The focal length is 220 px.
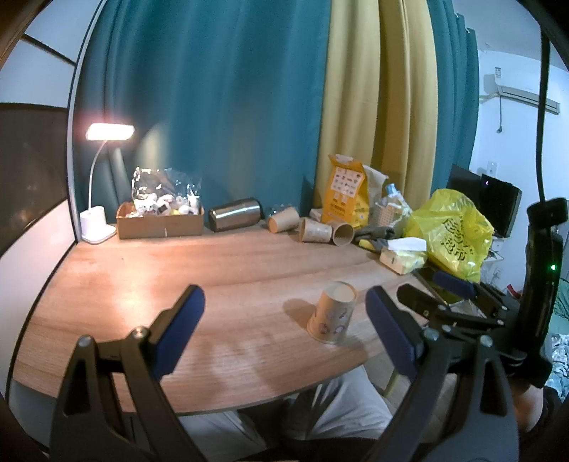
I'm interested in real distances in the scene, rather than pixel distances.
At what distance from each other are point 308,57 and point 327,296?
2.463ft

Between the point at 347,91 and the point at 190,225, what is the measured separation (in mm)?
717

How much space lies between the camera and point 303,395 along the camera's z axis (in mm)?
397

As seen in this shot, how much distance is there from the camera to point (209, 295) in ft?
1.23

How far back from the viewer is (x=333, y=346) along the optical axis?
30.2cm

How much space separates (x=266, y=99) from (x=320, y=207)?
0.47 meters

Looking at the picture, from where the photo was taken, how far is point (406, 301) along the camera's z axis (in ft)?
0.52

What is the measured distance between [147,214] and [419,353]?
59.8 centimetres

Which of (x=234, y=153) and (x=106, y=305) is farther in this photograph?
(x=234, y=153)

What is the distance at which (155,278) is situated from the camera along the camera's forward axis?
0.38m

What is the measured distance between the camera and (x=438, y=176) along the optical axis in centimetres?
97.1

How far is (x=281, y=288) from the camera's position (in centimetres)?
42.9

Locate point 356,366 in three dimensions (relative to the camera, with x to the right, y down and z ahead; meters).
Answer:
(0.110, 0.206, 0.270)

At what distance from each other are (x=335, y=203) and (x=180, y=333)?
685 millimetres

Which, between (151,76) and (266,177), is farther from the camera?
(266,177)

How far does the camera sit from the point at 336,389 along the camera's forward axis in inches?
14.25

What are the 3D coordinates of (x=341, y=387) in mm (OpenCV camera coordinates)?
(123, 330, 361)

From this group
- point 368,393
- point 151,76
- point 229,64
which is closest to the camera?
point 368,393

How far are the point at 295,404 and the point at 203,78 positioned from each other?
0.90m

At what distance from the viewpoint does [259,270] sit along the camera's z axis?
47.7 cm

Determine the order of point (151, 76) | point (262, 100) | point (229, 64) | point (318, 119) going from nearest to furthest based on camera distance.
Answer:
point (151, 76) → point (229, 64) → point (262, 100) → point (318, 119)

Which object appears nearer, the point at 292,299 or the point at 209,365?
the point at 209,365

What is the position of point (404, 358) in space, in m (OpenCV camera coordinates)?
(0.050, 0.052, 0.068)
